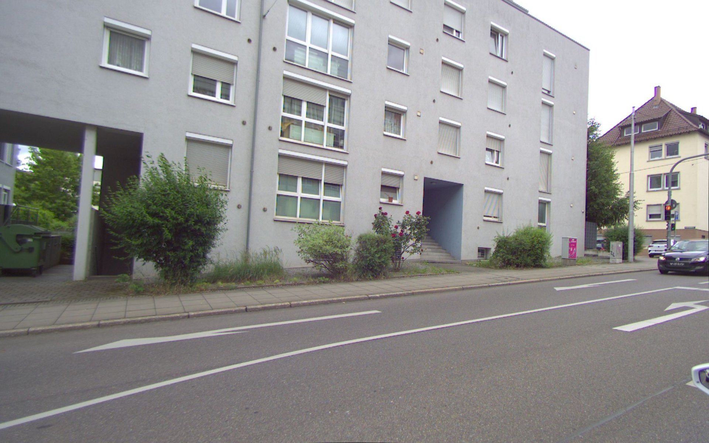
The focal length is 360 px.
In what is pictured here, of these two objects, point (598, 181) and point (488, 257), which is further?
point (598, 181)

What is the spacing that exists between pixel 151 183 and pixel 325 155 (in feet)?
21.3

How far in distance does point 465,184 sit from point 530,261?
4.48 metres

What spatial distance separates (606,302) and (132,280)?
11.1 metres

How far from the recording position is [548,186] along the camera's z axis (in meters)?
21.2

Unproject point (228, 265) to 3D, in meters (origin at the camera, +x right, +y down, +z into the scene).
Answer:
(-3.85, 1.19, 10.83)

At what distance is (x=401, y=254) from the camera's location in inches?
614

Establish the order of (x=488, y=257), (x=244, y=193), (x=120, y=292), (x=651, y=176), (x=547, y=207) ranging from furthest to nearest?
1. (x=651, y=176)
2. (x=547, y=207)
3. (x=488, y=257)
4. (x=244, y=193)
5. (x=120, y=292)

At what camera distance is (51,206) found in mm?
44068

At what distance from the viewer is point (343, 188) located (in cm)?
1423

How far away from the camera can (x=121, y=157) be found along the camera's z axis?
14957 millimetres

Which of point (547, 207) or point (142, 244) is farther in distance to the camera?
point (547, 207)

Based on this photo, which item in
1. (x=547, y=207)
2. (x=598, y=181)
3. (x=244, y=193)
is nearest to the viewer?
(x=244, y=193)

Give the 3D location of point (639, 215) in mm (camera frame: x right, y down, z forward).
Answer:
(28673, -904, 36904)

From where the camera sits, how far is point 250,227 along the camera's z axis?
12339 millimetres

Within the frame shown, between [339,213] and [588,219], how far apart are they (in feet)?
60.3

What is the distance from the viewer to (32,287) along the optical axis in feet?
28.3

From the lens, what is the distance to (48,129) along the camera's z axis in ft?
38.6

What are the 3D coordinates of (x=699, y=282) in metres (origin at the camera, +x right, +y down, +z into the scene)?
(10.36, 1.70, 11.01)

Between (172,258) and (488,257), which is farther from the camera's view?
(488,257)

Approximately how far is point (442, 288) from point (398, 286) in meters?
1.34

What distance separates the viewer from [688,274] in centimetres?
1338

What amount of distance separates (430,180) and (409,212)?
2.49m
